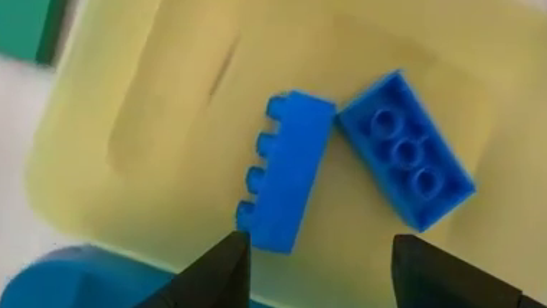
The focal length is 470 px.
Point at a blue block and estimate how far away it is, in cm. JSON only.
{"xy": [422, 176], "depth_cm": 20.3}
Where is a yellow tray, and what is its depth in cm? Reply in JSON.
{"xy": [252, 5], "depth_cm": 20.8}
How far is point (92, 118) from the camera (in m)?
0.208
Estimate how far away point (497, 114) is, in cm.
22.7
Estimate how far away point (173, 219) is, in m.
0.217
